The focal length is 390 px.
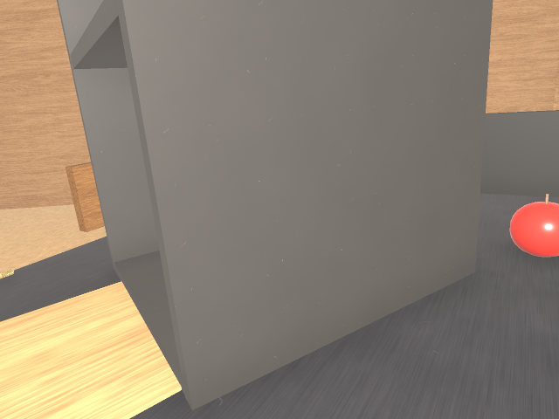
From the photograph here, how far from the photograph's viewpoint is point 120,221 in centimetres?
46.3

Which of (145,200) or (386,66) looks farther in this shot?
(145,200)

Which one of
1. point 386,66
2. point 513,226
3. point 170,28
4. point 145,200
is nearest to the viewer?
point 170,28

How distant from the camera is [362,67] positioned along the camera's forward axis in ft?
0.882

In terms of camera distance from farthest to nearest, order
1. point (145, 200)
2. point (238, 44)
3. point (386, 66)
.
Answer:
1. point (145, 200)
2. point (386, 66)
3. point (238, 44)

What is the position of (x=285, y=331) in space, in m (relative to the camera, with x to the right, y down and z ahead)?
(0.004, 0.088, 0.278)

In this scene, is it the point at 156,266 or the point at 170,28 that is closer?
the point at 170,28

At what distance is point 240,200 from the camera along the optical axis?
23.8cm

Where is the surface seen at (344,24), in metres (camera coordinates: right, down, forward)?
(0.043, -0.122, 0.254)

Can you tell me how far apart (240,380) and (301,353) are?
0.051 meters

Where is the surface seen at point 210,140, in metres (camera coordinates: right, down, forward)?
(-0.040, -0.039, 0.220)

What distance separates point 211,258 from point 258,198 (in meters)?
0.048

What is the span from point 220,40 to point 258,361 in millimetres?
208

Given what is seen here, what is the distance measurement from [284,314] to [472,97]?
251 mm

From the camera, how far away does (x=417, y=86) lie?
302 millimetres

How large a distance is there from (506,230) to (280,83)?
16.38 inches

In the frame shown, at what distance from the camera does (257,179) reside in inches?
9.50

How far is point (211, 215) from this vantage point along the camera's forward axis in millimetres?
229

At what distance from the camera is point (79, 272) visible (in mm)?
482

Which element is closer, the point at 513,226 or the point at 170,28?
the point at 170,28

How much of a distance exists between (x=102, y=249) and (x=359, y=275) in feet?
1.335

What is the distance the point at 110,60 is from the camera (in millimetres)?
366

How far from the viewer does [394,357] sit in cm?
28.3
